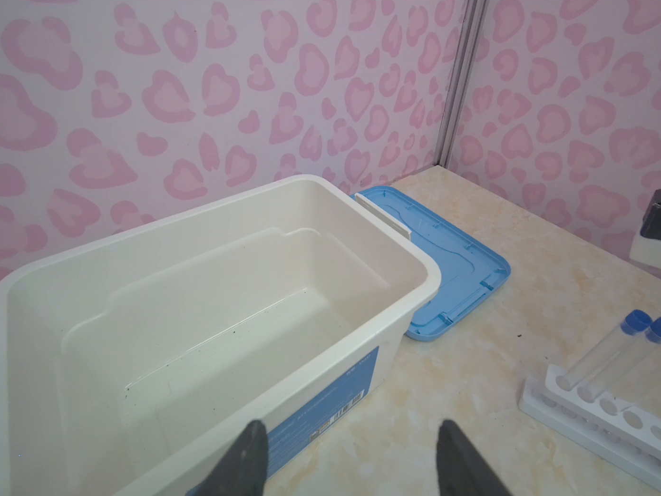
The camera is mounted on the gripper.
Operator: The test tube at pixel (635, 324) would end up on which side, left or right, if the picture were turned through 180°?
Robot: left
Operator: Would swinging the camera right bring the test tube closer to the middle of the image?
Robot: yes
